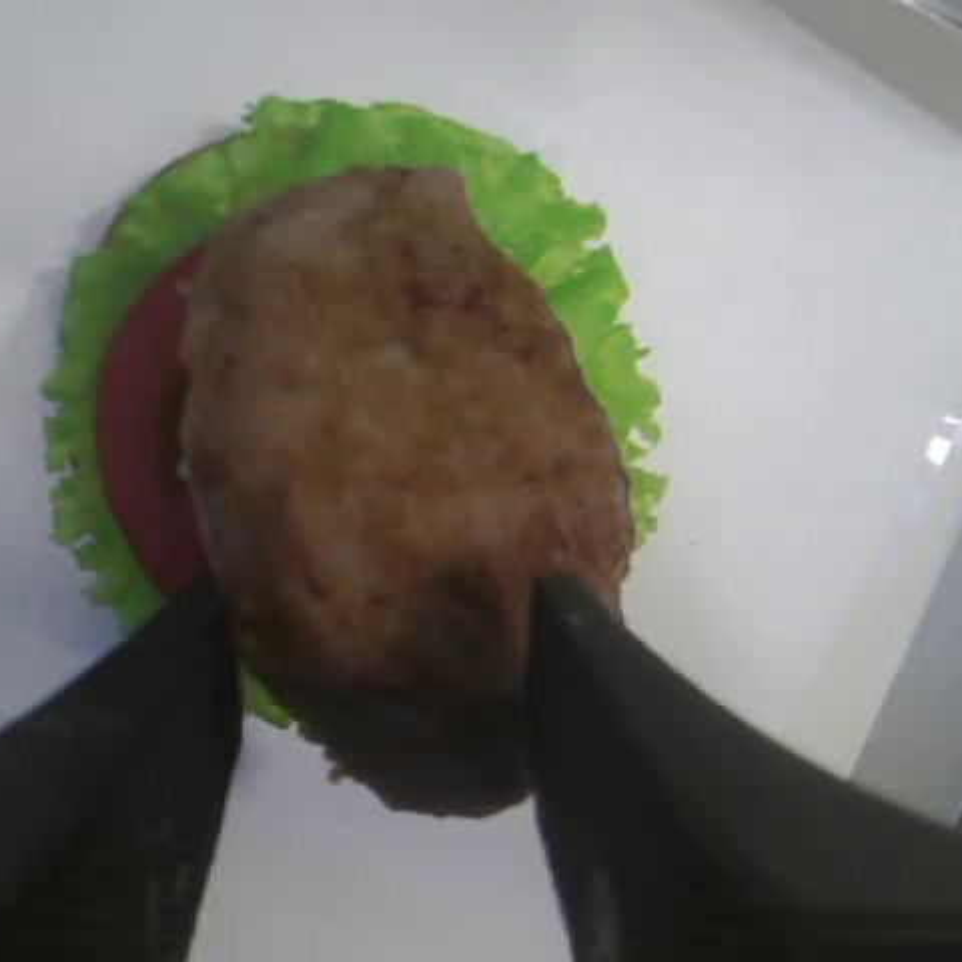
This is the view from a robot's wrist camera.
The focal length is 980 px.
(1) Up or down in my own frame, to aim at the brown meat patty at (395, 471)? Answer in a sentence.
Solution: Pointing the TCP at the brown meat patty at (395, 471) means moving it in the image up.
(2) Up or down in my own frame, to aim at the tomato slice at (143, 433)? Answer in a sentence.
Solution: Pointing the TCP at the tomato slice at (143, 433) means moving it in the image up.
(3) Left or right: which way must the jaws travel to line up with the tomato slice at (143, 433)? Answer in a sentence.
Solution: Relative to the gripper, the tomato slice at (143, 433) is on the left.
